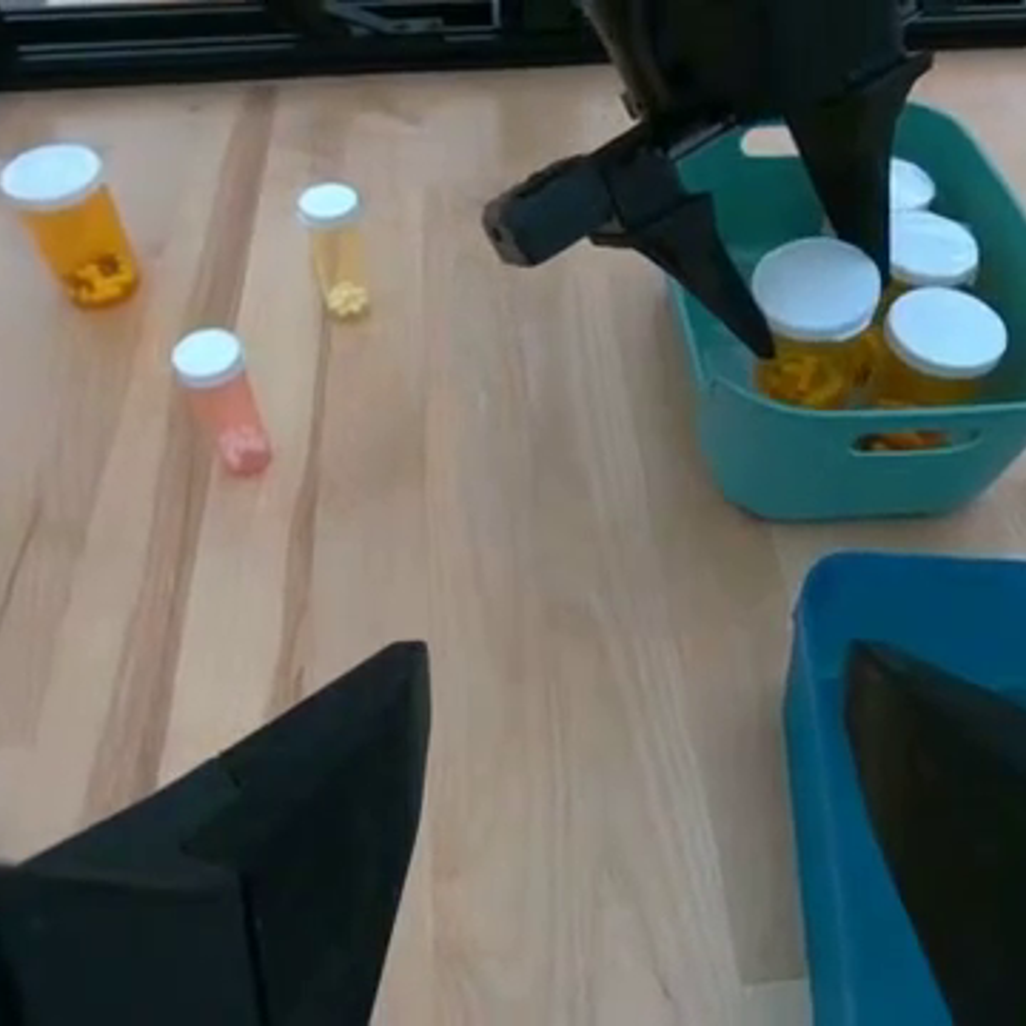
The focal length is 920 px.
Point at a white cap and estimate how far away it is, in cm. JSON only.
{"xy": [944, 329], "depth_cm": 35.0}
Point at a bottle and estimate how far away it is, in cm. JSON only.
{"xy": [209, 354], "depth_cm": 35.3}
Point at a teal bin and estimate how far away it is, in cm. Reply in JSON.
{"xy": [799, 471], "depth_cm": 34.4}
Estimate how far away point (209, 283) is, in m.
0.47
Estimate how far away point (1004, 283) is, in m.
0.38
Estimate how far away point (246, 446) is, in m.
0.39
